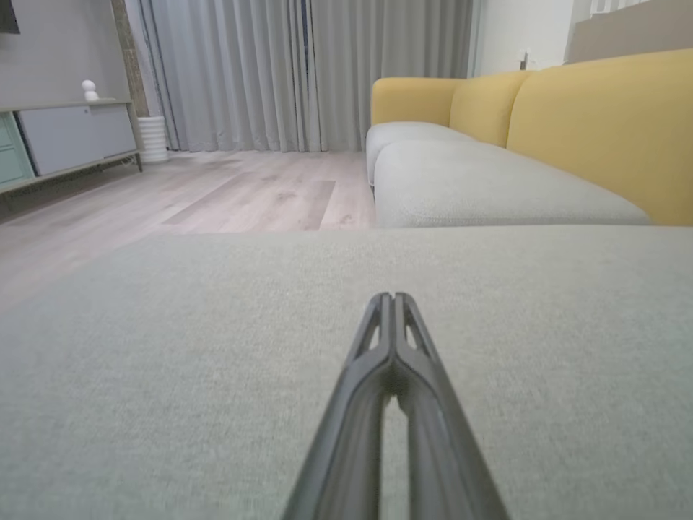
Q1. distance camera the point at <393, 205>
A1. 800mm

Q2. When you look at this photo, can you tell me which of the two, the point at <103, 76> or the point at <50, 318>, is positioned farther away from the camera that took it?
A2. The point at <103, 76>

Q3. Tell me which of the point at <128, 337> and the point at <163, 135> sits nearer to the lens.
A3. The point at <128, 337>

